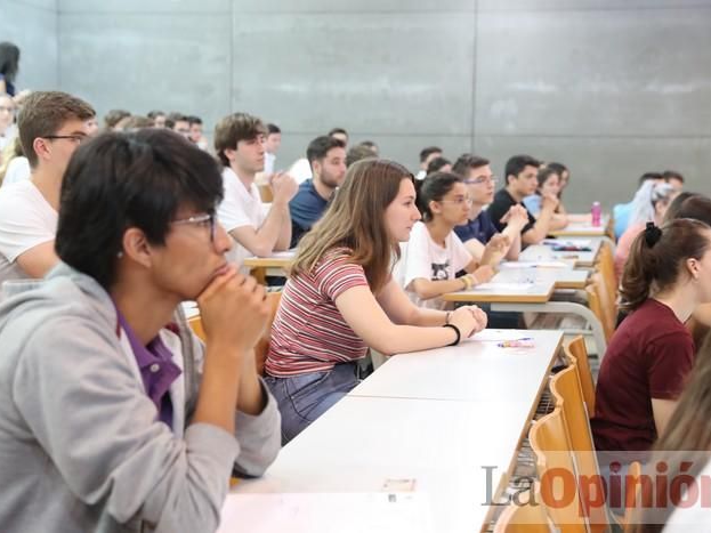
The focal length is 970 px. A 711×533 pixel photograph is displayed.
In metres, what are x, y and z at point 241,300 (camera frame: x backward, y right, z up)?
(-1.46, -0.17, -0.05)

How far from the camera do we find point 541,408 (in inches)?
123

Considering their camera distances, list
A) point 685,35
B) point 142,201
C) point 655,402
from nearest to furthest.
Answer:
1. point 142,201
2. point 655,402
3. point 685,35

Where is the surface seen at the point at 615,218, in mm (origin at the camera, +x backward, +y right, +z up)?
(-9198, 2459, 453)

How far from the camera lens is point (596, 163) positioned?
10.8m

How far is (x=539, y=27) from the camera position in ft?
35.0

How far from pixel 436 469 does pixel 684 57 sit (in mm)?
9577

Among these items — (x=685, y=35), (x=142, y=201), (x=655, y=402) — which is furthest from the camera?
(x=685, y=35)

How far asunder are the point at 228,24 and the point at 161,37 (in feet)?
2.72

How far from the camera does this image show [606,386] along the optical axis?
2769 mm

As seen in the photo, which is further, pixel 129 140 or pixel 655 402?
pixel 655 402

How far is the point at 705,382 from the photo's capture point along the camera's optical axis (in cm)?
143

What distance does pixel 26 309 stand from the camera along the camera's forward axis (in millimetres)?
1354

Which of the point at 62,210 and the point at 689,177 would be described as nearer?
the point at 62,210

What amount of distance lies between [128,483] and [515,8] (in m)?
10.2

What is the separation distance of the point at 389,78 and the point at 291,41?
1210 millimetres

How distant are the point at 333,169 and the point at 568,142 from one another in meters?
5.09

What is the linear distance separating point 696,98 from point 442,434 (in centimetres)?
928

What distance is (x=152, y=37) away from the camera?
37.6 ft

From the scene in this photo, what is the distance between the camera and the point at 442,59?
10.9m

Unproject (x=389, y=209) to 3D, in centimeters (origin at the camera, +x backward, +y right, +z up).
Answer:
(-317, 11, 19)

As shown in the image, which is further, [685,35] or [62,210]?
[685,35]

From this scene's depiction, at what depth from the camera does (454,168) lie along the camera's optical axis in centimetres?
656
